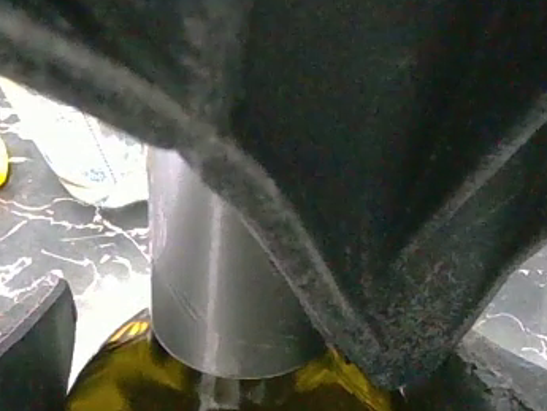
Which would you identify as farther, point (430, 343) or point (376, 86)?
point (430, 343)

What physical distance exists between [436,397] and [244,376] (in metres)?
0.038

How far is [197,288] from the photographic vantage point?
96 mm

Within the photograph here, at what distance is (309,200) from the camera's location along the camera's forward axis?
62mm

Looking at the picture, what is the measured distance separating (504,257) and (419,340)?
0.050 ft

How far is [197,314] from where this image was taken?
99 mm

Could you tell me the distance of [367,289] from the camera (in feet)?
0.254

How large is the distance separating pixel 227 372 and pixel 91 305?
0.876ft

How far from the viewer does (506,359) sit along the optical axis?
10.8 centimetres

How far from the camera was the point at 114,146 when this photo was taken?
13.73 inches

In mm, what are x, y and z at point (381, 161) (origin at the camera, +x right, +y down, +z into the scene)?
(10, -4, 67)

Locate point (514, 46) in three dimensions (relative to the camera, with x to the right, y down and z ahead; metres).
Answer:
(0.021, -0.014, 0.062)

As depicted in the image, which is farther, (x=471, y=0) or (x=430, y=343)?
(x=430, y=343)

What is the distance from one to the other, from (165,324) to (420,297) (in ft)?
0.132

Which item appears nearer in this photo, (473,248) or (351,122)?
(351,122)

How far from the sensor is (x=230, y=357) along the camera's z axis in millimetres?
102

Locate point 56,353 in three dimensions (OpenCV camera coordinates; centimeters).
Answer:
(-4.2, 2.9, 13.0)

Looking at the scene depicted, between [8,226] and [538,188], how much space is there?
35.3 centimetres

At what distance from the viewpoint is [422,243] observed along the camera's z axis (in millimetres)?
78

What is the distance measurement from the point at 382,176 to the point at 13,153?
38.3cm

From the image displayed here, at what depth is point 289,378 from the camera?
0.346ft
